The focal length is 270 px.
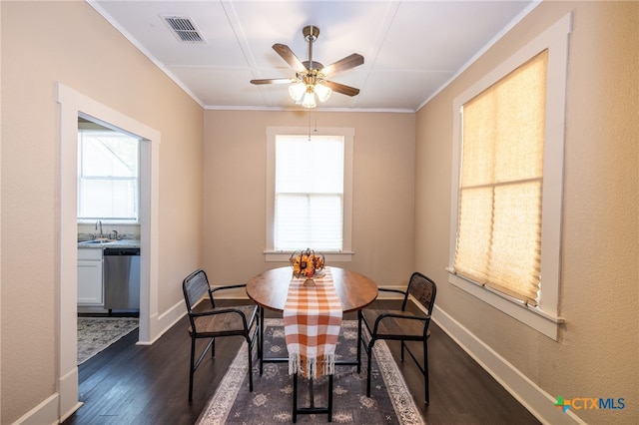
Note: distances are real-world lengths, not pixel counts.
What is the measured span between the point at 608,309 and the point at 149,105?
3676 mm

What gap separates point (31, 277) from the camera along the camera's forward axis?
1.51m

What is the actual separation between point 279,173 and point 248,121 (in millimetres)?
868

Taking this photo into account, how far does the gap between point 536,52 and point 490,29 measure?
516 mm

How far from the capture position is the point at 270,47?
7.88 feet

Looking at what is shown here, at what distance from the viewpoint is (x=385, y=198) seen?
12.9 ft

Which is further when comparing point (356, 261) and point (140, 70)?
point (356, 261)

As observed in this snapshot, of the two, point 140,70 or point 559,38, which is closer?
point 559,38

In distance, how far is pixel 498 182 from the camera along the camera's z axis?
2172 mm

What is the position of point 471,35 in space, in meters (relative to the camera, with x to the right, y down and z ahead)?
(1.25, -1.46, 2.20)

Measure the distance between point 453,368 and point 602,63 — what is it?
7.53 feet

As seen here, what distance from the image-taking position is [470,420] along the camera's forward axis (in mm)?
1703

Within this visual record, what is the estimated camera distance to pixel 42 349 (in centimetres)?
157

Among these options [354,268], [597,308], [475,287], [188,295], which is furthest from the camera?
[354,268]

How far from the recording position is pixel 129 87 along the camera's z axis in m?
2.28

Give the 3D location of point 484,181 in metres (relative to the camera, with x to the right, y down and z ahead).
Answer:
(1.46, -0.28, 2.35)

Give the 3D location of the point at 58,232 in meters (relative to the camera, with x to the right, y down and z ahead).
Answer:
(-1.61, 0.13, 1.65)

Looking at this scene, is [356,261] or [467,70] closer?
[467,70]

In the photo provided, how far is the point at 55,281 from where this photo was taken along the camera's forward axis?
5.41ft

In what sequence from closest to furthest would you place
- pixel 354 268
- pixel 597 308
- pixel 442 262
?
pixel 597 308, pixel 442 262, pixel 354 268

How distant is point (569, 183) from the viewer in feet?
5.16

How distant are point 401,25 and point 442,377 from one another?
110 inches

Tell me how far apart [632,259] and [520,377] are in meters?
1.14
